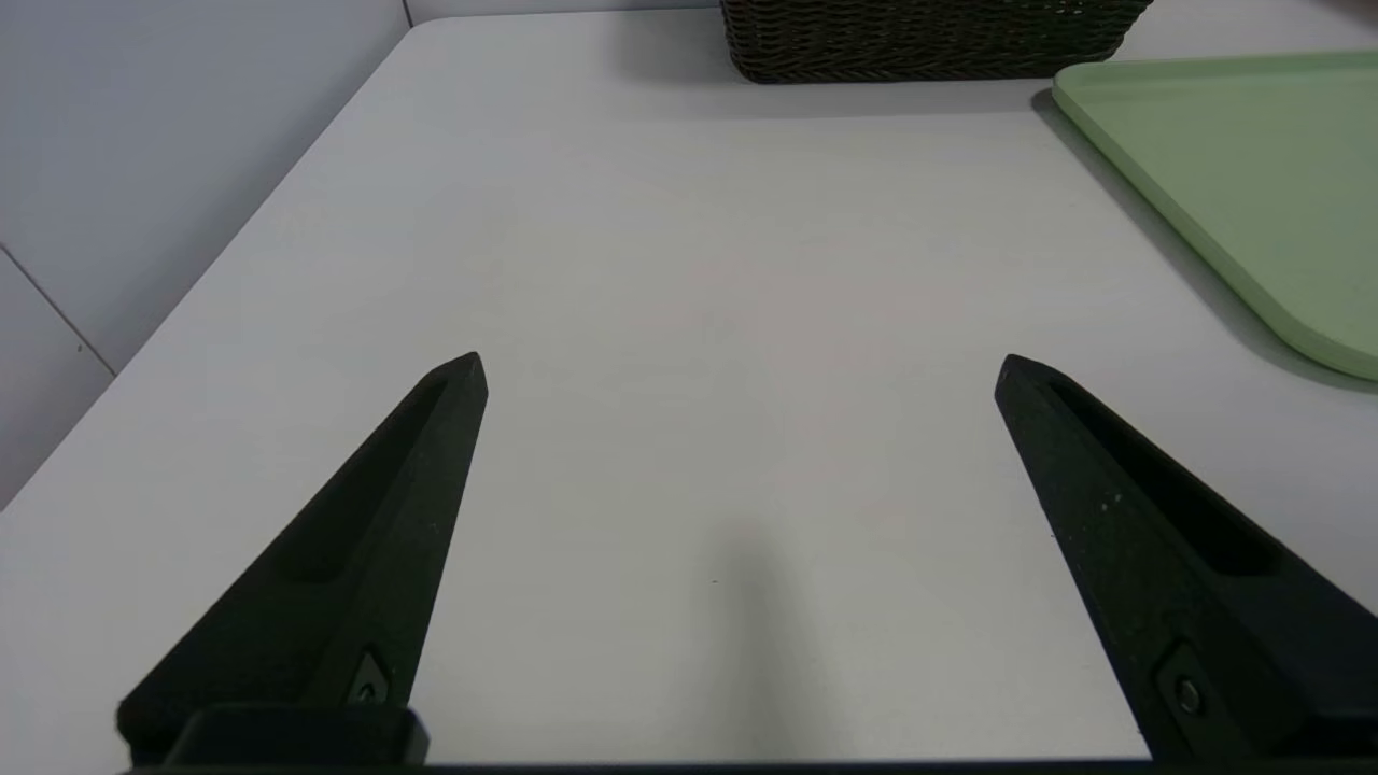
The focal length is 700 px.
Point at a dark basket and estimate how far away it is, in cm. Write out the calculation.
Location: (915, 42)
Edge pixels: (727, 42), (1122, 42)
Size in pixels = 1122 − 727 = 395 px
Real size ≈ 23.9 cm
Distance from the camera = focal length × real size ÷ size in pixels = 700 × 23.9 ÷ 395 = 42.4 cm
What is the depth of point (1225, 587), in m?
0.072
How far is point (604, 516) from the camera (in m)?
0.213
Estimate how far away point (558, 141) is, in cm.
39.6
